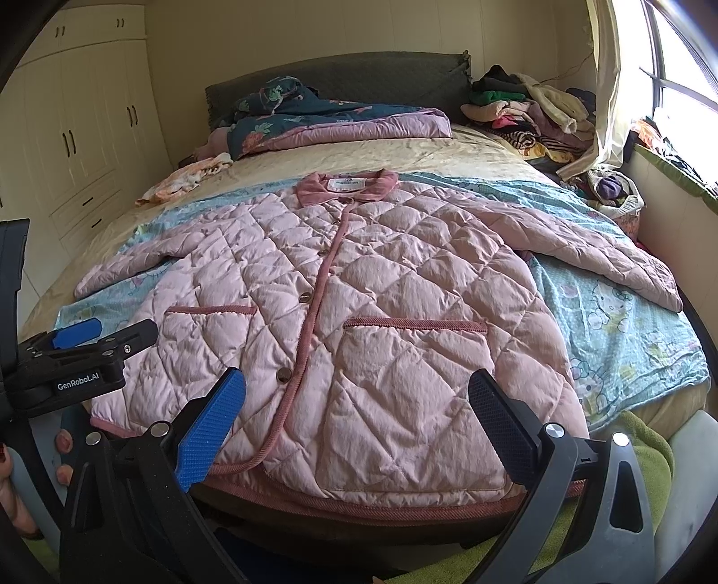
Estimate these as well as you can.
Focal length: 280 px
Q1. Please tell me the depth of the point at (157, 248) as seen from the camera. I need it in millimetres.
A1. 450 millimetres

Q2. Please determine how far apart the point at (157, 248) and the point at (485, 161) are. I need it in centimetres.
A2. 102.3 centimetres

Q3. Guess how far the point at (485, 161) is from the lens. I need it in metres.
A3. 0.829 metres

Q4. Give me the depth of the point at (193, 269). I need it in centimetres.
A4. 38.5 centimetres

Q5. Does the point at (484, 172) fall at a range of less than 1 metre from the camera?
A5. yep

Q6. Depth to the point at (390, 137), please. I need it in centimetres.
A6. 120.6 centimetres

